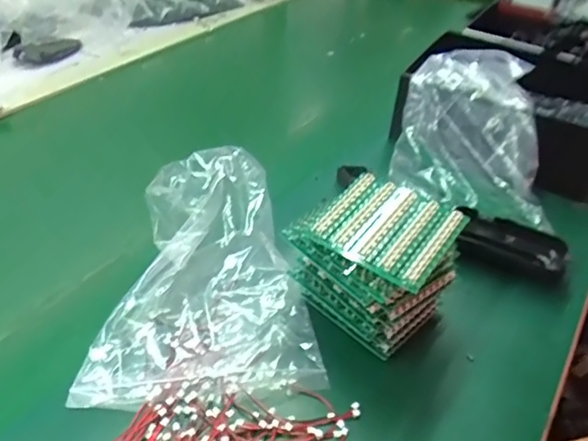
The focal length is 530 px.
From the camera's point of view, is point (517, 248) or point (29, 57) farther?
point (29, 57)

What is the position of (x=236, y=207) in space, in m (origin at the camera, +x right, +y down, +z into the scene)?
(-0.049, -0.011, 0.452)

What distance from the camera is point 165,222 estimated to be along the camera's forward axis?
450mm

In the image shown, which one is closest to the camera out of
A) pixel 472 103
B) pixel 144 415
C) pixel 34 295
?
pixel 144 415

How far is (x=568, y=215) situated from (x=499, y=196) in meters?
0.142

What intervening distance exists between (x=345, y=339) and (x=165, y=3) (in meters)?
0.850

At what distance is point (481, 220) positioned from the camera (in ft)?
1.732

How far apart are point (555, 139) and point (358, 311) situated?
0.401 m

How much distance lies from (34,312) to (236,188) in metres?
0.648

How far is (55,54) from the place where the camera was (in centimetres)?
85.6

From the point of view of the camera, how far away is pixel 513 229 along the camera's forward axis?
518mm

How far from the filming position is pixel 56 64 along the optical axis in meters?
0.840

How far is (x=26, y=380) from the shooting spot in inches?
36.16

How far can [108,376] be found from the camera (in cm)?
37.0

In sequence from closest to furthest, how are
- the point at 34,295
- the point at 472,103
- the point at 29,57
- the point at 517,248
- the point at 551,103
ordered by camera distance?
1. the point at 517,248
2. the point at 472,103
3. the point at 551,103
4. the point at 29,57
5. the point at 34,295

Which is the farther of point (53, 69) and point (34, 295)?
point (34, 295)

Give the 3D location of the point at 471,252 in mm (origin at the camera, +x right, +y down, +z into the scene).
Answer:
(165, 29, 491)

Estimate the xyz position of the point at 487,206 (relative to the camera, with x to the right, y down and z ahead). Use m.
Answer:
(0.198, -0.014, 0.540)

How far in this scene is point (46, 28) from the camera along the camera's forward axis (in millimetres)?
918

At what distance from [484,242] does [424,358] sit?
0.153m

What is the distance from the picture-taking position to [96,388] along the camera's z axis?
363mm

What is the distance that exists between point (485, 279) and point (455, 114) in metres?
0.194

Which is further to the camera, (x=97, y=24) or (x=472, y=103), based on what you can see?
(x=97, y=24)
